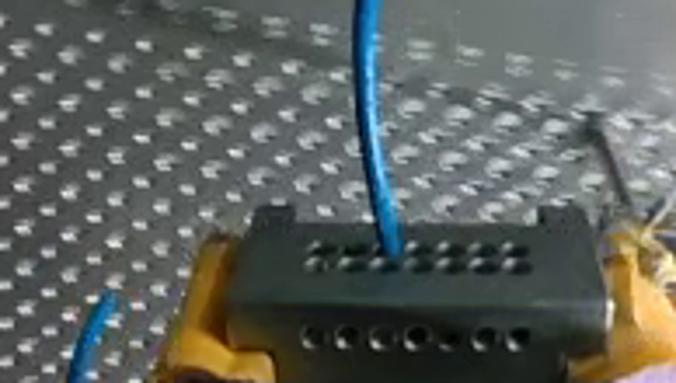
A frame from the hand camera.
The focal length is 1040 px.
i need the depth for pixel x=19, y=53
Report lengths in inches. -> The camera is 17.5 in from pixel x=19, y=53.
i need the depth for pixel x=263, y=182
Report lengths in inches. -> The camera is 17.9 in from pixel x=263, y=182.
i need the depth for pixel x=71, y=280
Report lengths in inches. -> The camera is 19.0 in from pixel x=71, y=280.
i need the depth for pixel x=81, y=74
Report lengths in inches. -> The camera is 17.5 in from pixel x=81, y=74.
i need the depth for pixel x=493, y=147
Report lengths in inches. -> The camera is 17.1 in from pixel x=493, y=147.
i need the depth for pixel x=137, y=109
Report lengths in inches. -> The camera is 17.6 in from pixel x=137, y=109.
